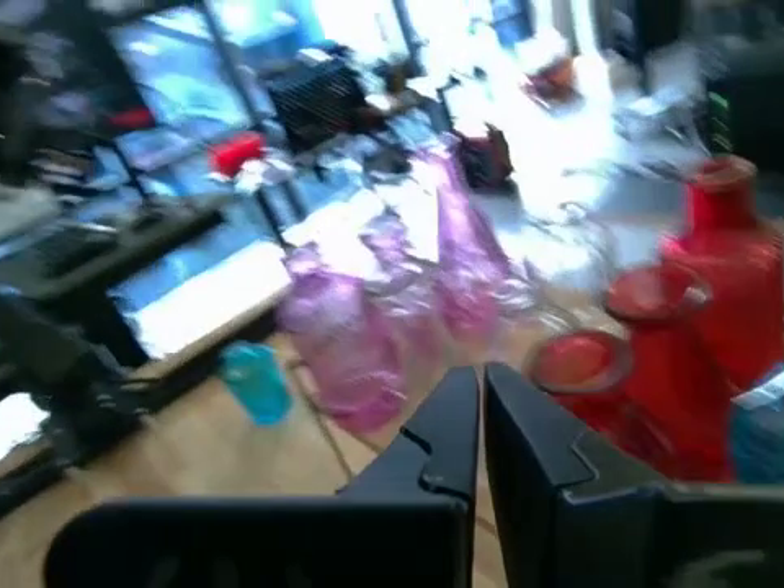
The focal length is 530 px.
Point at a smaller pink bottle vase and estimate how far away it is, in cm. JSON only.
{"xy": [330, 319], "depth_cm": 33.2}
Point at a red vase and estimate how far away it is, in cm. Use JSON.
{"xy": [730, 245], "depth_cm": 24.1}
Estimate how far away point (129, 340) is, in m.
1.12
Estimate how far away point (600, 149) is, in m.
3.56
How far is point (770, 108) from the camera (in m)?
2.45
